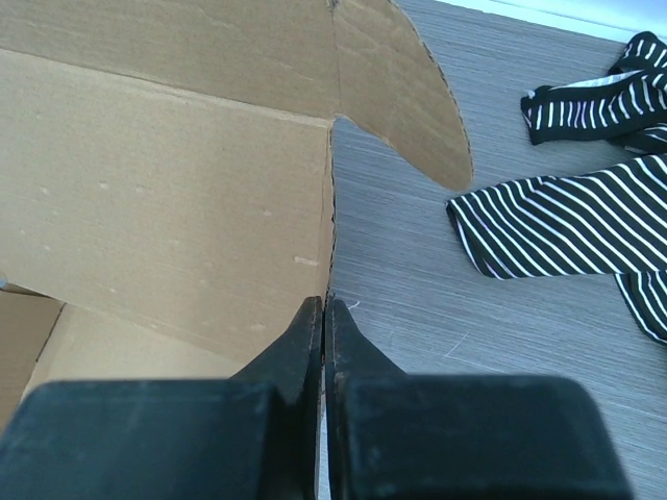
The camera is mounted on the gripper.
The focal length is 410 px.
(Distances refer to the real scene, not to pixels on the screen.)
Please estimate how far the spot at pixel column 113, row 161 lies from the spot at pixel column 386, row 280. A rough figure will do.
Answer:
Roughly 9 in
what is distance of the spot at pixel column 82, row 105 to the camera
A rough figure will do.
Answer:
Roughly 7 in
I want to know how far the spot at pixel column 386, row 280 is from the camera. A rough figure will do.
Answer:
Roughly 14 in
What's the depth of the spot at pixel column 113, row 161 in this frame? A rough figure will do.
Answer:
Roughly 8 in
Give the 3D distance separating the spot at pixel column 201, row 141 and the spot at pixel column 82, row 105. A rough figure will do.
Answer:
Roughly 2 in
Could you check if the spot at pixel column 372, row 218 is closer to the camera than 30 in? Reply YES or NO.
Answer:
YES
Can you measure the spot at pixel column 69, row 43 to the spot at pixel column 403, row 280? A rough figure will do.
Answer:
Roughly 11 in
How far does the spot at pixel column 201, row 141 lie from the point of view of this shot? A rough figure will do.
Answer:
Roughly 7 in
